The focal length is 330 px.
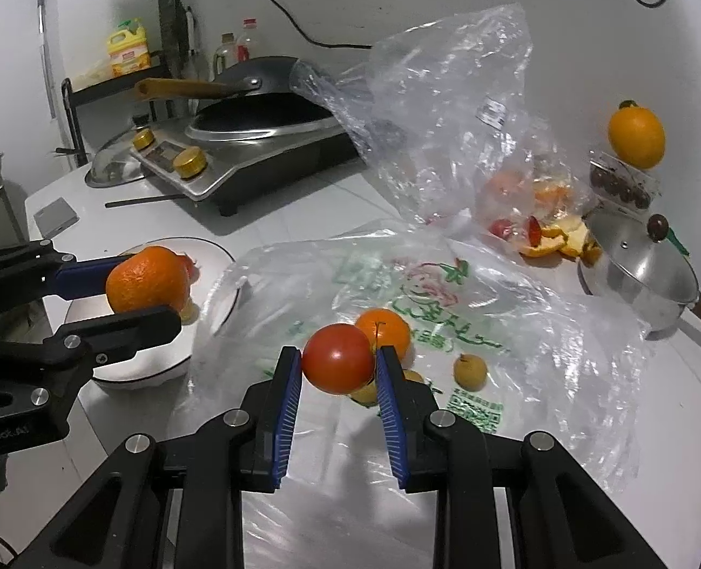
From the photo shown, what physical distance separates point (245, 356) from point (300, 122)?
1.093 ft

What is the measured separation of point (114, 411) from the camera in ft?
0.65

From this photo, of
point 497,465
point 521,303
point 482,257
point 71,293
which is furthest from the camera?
point 482,257

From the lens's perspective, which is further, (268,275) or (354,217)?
(354,217)

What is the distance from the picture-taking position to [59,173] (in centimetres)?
99.8

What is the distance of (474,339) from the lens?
248 mm

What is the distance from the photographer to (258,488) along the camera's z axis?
66 mm

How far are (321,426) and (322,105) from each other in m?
0.44

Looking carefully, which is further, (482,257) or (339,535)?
(482,257)

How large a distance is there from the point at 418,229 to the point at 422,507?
0.21 metres

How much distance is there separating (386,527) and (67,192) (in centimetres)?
80.2

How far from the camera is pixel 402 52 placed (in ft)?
0.90

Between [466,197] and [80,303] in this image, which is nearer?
[80,303]

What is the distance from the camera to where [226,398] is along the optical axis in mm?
213

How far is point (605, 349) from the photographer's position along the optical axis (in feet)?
0.51

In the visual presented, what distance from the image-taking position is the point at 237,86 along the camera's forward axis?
461 millimetres

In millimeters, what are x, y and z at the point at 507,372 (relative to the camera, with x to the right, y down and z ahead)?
(122, 69, 232)

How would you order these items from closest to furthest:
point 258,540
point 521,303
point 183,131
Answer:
point 258,540, point 521,303, point 183,131

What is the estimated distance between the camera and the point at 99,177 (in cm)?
53.7

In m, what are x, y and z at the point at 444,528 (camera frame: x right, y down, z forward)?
(0.018, 0.046, 0.049)

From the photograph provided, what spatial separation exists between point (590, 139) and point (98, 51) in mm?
1418

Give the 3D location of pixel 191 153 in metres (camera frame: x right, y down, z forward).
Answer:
(-0.184, -0.152, 0.334)

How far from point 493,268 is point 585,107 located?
17.64 inches
